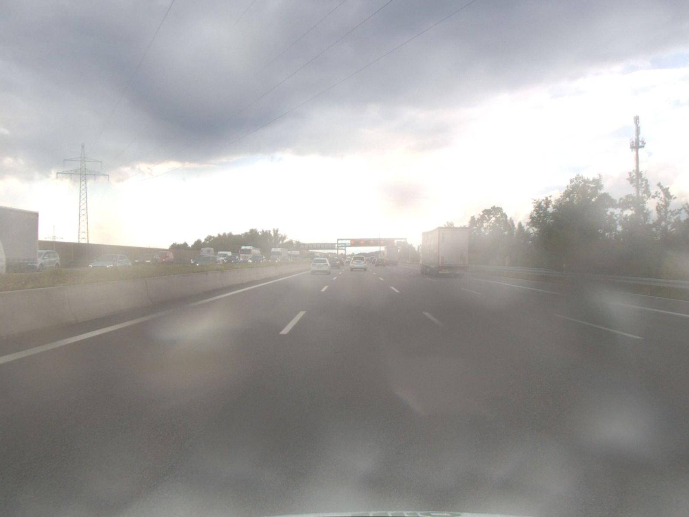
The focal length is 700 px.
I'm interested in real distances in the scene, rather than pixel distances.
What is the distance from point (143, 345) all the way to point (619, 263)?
5001 cm

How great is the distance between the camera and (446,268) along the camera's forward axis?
2199 inches

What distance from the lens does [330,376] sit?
9029 millimetres

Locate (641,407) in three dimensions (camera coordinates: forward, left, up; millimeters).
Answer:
(7182, -3115, -1486)

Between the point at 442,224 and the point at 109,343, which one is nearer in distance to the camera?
the point at 109,343

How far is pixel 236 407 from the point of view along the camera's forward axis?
717 centimetres

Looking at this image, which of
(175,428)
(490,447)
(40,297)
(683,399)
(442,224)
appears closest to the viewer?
(490,447)

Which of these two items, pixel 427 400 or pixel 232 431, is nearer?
pixel 232 431

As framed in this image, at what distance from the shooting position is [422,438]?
19.6 feet

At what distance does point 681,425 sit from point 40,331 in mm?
11850

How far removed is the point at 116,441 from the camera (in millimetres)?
5820

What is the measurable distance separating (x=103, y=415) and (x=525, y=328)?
10616 mm

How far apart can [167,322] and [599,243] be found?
47825mm

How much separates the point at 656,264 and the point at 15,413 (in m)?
39.8

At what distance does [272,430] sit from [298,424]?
369mm

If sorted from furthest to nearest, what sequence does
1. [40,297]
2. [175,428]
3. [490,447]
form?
[40,297] → [175,428] → [490,447]

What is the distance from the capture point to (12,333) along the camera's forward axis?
42.1 feet

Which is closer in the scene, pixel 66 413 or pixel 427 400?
pixel 66 413

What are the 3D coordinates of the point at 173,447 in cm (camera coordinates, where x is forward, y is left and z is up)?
(560, 136, -143)

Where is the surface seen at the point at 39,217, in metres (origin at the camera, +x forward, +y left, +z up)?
(44.89, 19.32, 2.48)

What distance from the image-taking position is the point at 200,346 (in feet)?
39.0

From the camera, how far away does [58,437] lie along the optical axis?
5923 millimetres

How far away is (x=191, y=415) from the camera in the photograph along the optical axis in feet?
22.0
